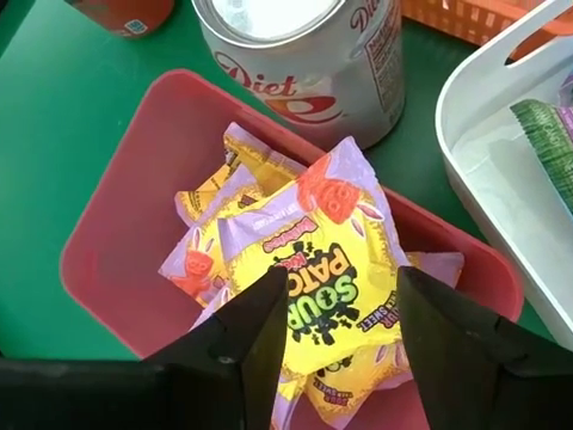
front-most of the surface at x=4, y=243, the surface at x=442, y=375 ... The surface at x=442, y=375
distance from camera to the surface at x=438, y=352 ... 7.6 cm
distance between the surface at x=442, y=375 and the surface at x=247, y=302 ... 4.2 cm
the surface at x=53, y=118 distance from lens ... 29.4 cm
the surface at x=267, y=49 depth value ... 10.9 cm
distance camera to the surface at x=247, y=302 ... 8.1 cm
